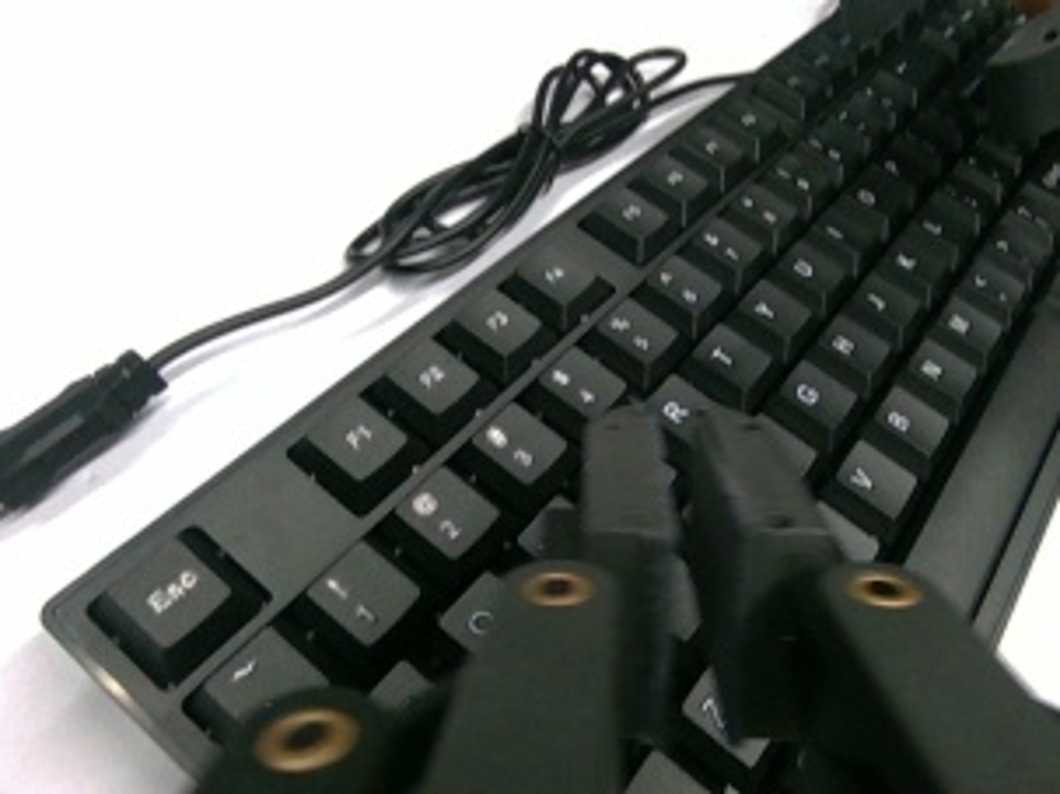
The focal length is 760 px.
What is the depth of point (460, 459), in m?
0.142
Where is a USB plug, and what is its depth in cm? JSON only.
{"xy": [19, 463], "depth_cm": 13.6}
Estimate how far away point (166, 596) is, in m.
0.116
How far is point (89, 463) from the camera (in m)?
0.149
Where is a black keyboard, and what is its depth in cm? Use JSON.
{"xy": [848, 271], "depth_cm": 18.9}
